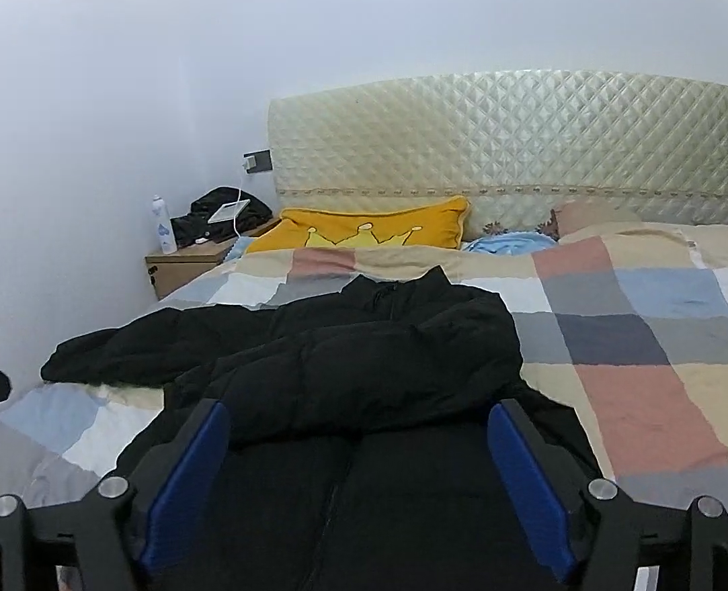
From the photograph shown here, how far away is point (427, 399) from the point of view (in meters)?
0.458

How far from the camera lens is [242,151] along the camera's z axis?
1600 millimetres

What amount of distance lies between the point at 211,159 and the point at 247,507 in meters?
1.640

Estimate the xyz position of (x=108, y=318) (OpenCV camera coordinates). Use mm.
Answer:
(-943, 85, 1323)

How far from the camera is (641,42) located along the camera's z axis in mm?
875

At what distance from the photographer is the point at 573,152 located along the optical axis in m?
1.037

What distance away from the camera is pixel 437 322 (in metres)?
0.557

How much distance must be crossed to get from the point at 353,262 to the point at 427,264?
0.185m

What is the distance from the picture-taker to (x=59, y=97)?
1.004m

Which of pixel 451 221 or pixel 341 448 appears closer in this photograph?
pixel 341 448

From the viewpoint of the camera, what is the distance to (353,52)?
4.089 feet

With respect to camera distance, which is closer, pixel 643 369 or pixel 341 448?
pixel 341 448

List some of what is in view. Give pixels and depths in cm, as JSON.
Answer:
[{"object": "folded sleeve", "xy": [376, 370], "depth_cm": 47.1}]

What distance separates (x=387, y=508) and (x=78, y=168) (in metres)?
1.442

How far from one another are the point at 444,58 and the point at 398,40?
6.63 inches

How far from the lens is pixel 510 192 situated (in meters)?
1.158

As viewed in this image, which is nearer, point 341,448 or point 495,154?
point 341,448

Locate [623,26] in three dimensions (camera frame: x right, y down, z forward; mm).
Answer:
(798, -822, 878)
